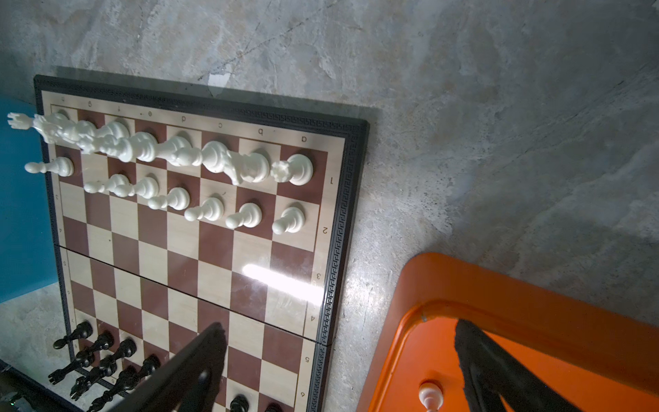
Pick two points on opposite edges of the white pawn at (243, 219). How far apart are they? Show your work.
Physical span ≈ 2.2 cm
Opposite edges: (231, 229), (259, 207)
Apparent span = sqrt((259 - 231)^2 + (229 - 207)^2) = 36 px
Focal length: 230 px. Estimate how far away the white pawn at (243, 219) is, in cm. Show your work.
Depth = focal length * physical span / apparent span = 230 * 2.2 / 36 = 14.1 cm
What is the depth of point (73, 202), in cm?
20.9
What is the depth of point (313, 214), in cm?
15.1
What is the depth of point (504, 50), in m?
0.122
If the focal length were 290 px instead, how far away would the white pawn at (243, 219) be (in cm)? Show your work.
Depth = focal length * physical span / apparent span = 290 * 2.2 / 36 = 17.7 cm
